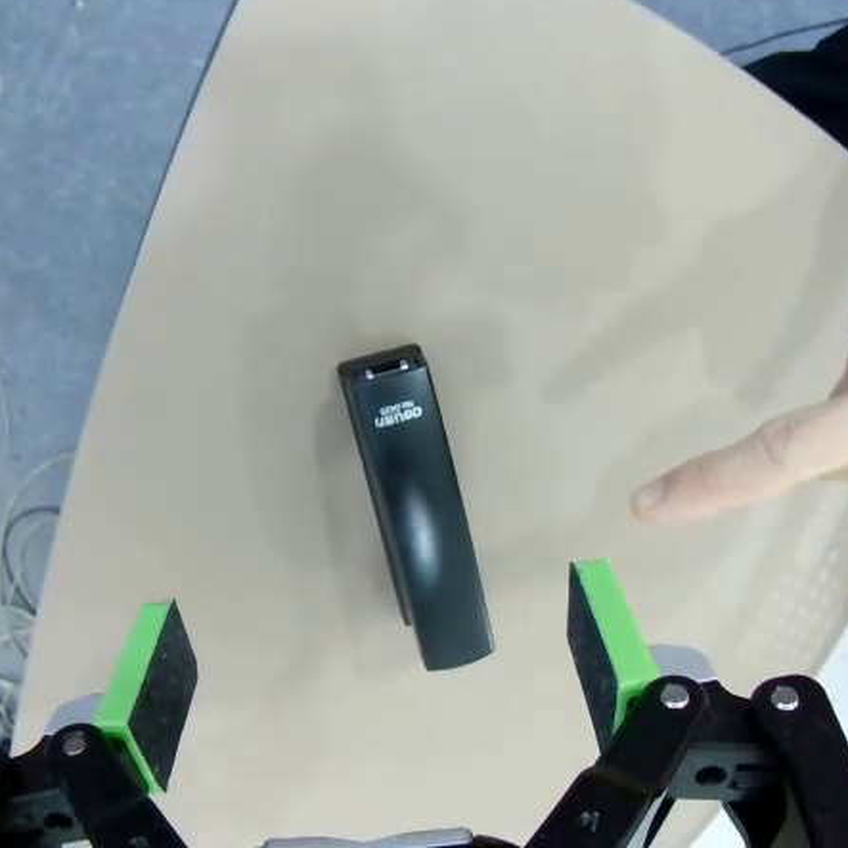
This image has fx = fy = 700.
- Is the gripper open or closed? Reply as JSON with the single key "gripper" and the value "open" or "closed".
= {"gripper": "open"}
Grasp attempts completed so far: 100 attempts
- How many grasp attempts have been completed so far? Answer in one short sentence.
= So far, 100 attempts have been completed.
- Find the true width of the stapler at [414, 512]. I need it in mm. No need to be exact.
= 30
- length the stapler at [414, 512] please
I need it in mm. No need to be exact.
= 118
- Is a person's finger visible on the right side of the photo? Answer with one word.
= Yes
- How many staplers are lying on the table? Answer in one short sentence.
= There is one stapler on the table.
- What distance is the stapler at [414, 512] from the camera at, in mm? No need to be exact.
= 229
